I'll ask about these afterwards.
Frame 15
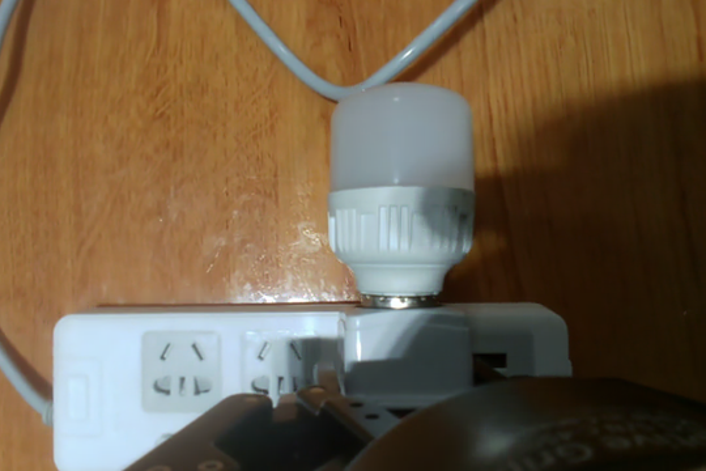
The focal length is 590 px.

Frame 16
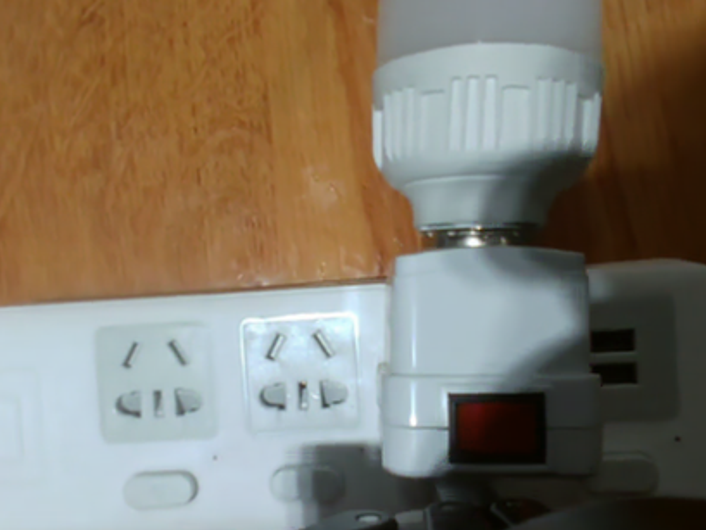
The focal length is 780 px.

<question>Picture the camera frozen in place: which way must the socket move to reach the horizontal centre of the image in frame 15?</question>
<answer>Right</answer>
